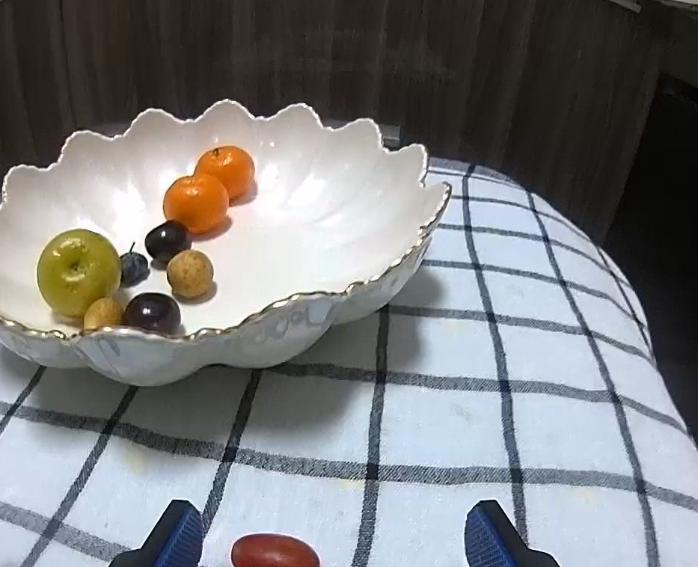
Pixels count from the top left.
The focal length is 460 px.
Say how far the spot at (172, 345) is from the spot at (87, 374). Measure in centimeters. ~9.6cm
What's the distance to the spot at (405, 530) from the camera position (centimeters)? The depth is 14.8cm.
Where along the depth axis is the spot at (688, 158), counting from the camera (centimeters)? 50.8cm or so.
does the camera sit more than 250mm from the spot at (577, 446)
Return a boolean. False
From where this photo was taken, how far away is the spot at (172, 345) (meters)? Estimated at 0.141m.
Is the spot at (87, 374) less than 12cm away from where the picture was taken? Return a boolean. False
